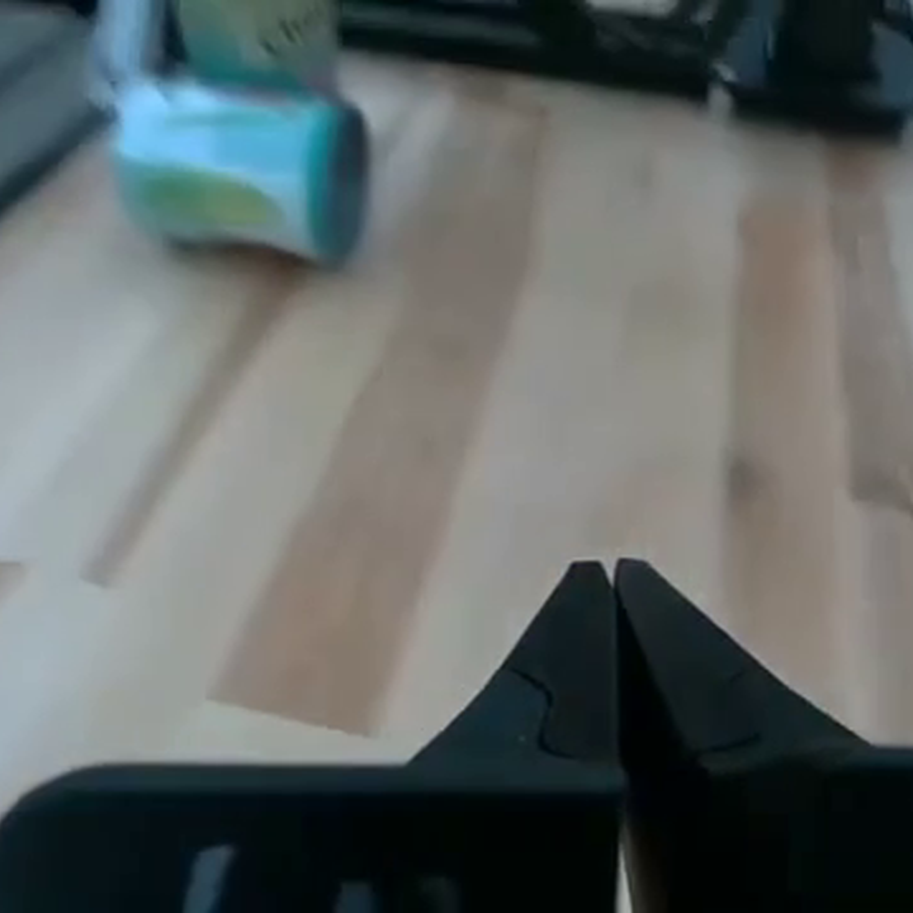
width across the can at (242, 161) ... 0.061 m
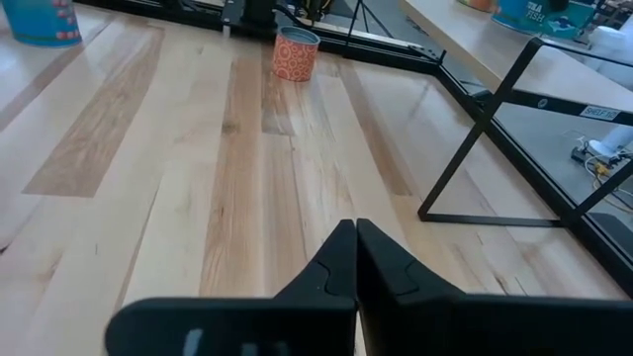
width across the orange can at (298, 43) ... 0.061 m
